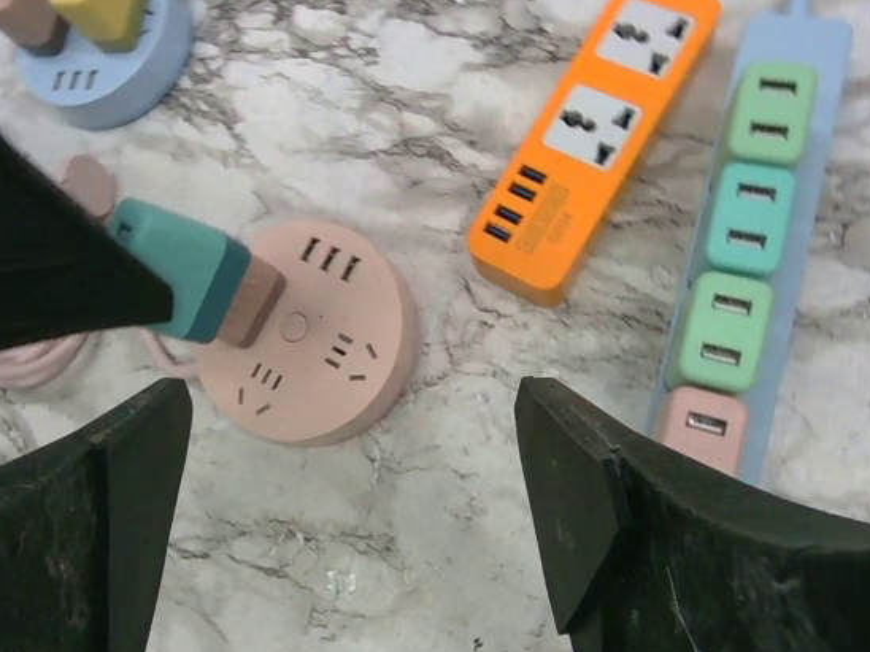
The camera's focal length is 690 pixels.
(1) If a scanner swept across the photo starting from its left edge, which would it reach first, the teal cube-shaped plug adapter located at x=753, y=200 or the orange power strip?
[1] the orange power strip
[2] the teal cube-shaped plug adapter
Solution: 1
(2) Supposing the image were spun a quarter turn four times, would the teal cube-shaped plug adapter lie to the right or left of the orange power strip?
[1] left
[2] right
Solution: 2
